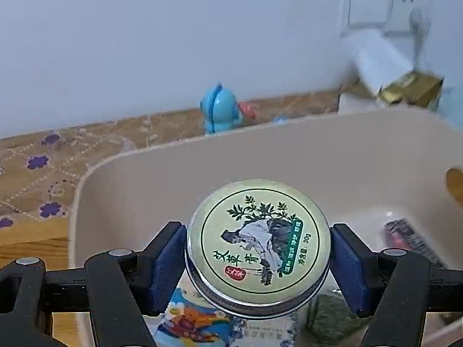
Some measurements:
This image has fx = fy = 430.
In this wrist-camera shot, is the round metal balm tin @ (258,240) to the right or the left of the beige bin @ (372,167)?
1: left
2: right
1
relative to the camera, is the beige bin @ (372,167) farther or closer than the round metal balm tin @ (258,240)?
1: closer
2: farther
2
Is the round metal balm tin @ (258,240) too wide to fit in the gripper, which opens to 2.7cm?
1: Yes
2: No
1
